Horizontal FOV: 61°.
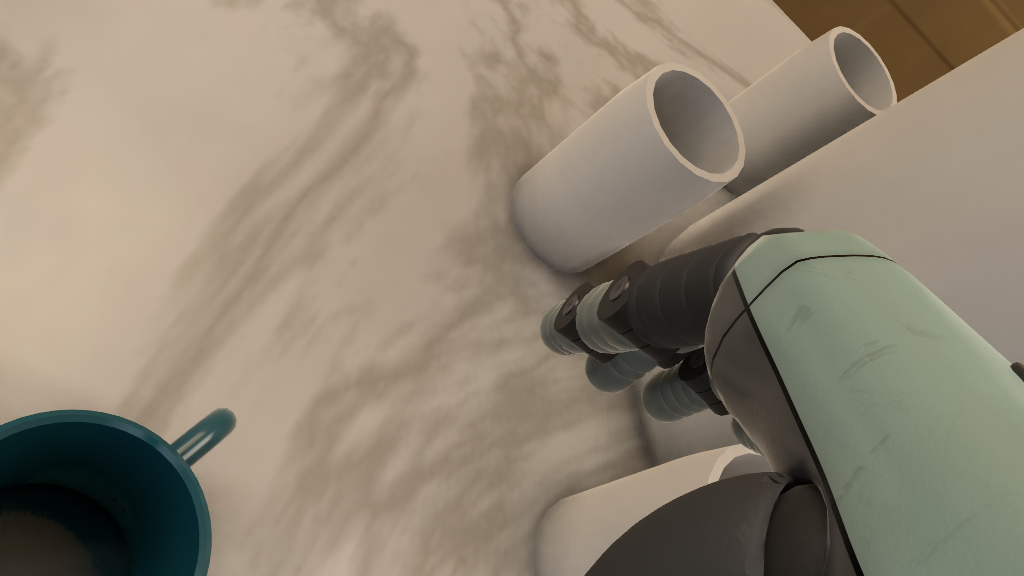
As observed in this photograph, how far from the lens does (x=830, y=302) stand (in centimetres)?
11.3

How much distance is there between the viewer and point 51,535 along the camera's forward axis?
34.2 cm

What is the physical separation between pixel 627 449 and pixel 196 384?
10.36 inches

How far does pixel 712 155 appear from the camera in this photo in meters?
0.515

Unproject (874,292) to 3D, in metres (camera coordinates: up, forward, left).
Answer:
(-0.001, 0.114, -0.048)

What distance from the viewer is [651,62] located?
712 millimetres

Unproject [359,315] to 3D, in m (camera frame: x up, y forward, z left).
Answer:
(-0.015, 0.466, 0.082)

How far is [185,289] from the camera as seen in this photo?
0.416 metres

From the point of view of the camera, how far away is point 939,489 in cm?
8.0

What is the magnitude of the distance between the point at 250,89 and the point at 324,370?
0.539ft

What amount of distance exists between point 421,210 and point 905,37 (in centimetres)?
139.1

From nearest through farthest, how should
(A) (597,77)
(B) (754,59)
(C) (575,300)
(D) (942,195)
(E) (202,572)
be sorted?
(C) (575,300)
(E) (202,572)
(D) (942,195)
(A) (597,77)
(B) (754,59)

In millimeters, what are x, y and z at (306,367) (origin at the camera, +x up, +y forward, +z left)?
(-40, 437, 104)

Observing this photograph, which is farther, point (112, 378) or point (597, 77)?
point (597, 77)

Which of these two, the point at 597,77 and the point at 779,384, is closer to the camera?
the point at 779,384

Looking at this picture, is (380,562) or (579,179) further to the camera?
(579,179)

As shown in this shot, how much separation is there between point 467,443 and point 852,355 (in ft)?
1.263

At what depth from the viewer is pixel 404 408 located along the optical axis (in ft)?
1.509

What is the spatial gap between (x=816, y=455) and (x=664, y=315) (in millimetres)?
69

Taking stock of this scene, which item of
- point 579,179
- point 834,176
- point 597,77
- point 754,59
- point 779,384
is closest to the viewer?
point 779,384

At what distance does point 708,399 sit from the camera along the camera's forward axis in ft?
0.709

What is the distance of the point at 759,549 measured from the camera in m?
0.093

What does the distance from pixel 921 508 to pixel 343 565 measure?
367 mm
